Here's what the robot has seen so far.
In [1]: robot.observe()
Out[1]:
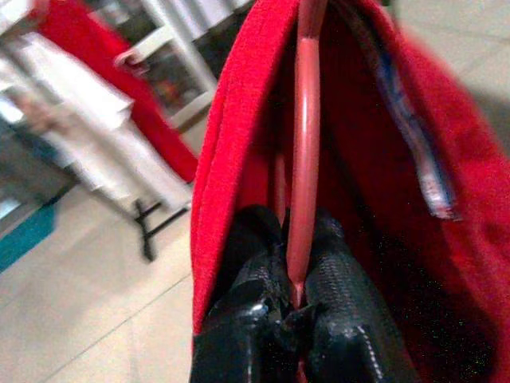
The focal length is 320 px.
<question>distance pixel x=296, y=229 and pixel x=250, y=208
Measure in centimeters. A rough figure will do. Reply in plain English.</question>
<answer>The segment joining pixel x=296, y=229 and pixel x=250, y=208 has a length of 2 centimeters.</answer>
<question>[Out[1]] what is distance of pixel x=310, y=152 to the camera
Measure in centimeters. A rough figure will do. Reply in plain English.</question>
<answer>The depth of pixel x=310, y=152 is 7 centimeters.</answer>
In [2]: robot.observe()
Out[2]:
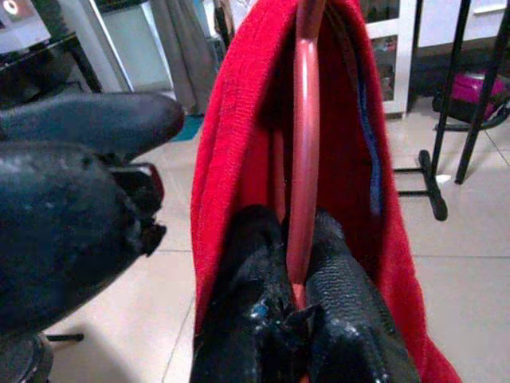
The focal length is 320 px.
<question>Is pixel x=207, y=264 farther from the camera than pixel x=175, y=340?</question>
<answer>no</answer>
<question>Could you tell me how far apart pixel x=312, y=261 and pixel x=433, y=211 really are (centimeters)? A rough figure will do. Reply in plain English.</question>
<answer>The distance of pixel x=312, y=261 from pixel x=433, y=211 is about 111 centimeters.</answer>
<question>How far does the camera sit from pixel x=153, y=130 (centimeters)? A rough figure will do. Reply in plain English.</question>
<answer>From the viewpoint of this photo, pixel x=153, y=130 is 11 centimeters away.</answer>
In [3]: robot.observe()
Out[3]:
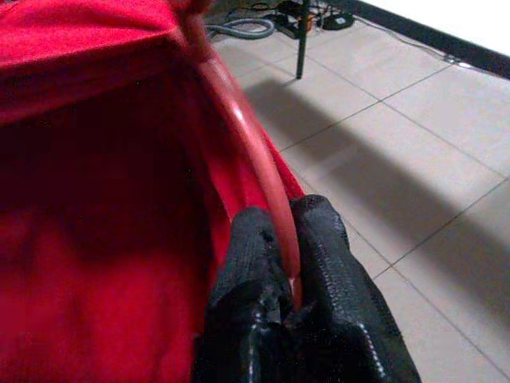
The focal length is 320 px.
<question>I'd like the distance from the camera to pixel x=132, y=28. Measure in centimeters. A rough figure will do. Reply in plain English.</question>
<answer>In camera coordinates, pixel x=132, y=28 has a depth of 9 centimeters.</answer>
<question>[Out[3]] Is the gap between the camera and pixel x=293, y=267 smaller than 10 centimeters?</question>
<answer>yes</answer>
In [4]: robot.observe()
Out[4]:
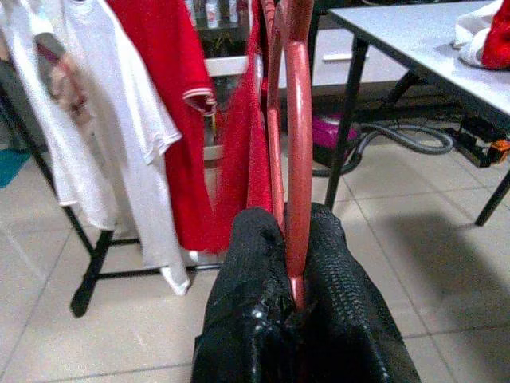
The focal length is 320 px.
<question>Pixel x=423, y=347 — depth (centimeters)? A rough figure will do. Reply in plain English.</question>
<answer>Relative to the camera, pixel x=423, y=347 sits at a depth of 79 centimeters.</answer>
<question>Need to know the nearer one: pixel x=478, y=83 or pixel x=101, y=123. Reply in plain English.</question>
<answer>Measured from the camera, the closer of pixel x=478, y=83 and pixel x=101, y=123 is pixel x=478, y=83.</answer>
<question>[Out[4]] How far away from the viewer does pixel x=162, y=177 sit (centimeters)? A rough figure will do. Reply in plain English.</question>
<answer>The camera sees pixel x=162, y=177 at a depth of 68 centimeters.</answer>
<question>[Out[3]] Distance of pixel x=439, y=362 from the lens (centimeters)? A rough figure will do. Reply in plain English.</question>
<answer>The depth at pixel x=439, y=362 is 73 centimeters.</answer>
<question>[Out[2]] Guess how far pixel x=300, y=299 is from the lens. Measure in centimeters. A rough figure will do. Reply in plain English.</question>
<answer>Seen from the camera, pixel x=300, y=299 lies at a depth of 6 centimeters.</answer>
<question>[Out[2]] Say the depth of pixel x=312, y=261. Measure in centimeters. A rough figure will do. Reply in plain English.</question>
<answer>Judging by eye, pixel x=312, y=261 is 7 centimeters from the camera.</answer>
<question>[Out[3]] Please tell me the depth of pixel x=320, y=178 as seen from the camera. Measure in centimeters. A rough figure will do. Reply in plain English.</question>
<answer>The camera is separated from pixel x=320, y=178 by 104 centimeters.</answer>
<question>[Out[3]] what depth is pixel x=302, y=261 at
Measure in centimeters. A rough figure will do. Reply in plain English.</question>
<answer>The depth at pixel x=302, y=261 is 7 centimeters.</answer>
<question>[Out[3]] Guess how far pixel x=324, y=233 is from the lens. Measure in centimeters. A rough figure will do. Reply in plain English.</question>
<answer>From the lens, pixel x=324, y=233 is about 7 centimeters away.</answer>
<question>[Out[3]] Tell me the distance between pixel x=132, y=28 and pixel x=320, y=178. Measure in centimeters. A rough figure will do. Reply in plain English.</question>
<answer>The estimated distance from pixel x=320, y=178 to pixel x=132, y=28 is 98 centimeters.</answer>
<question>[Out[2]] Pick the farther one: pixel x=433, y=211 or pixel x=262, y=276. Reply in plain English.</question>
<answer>Out of pixel x=433, y=211 and pixel x=262, y=276, the one further from the camera is pixel x=433, y=211.</answer>
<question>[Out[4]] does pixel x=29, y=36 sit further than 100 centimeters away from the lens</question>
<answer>no</answer>
